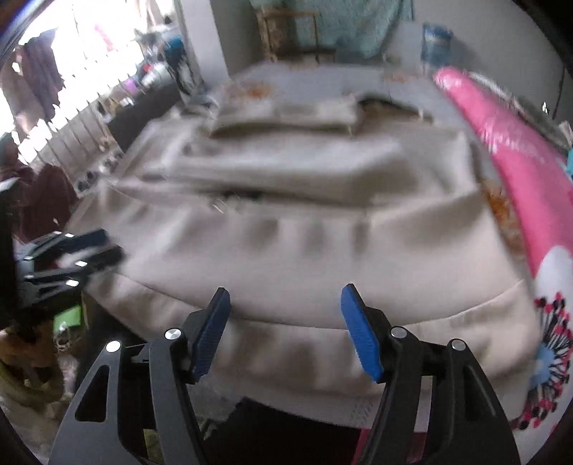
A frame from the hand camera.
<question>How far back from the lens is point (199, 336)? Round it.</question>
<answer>It's roughly 7 cm from the lens.</answer>
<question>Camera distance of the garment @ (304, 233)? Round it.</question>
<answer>Around 16 cm.</answer>
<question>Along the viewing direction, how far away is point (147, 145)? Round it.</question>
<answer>Maybe 28 cm.</answer>
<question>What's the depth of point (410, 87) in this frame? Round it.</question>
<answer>Point (410, 87) sits about 36 cm away.</answer>
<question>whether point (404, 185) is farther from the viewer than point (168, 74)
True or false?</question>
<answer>false</answer>
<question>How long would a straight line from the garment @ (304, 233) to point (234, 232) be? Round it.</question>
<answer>6 cm or so.</answer>
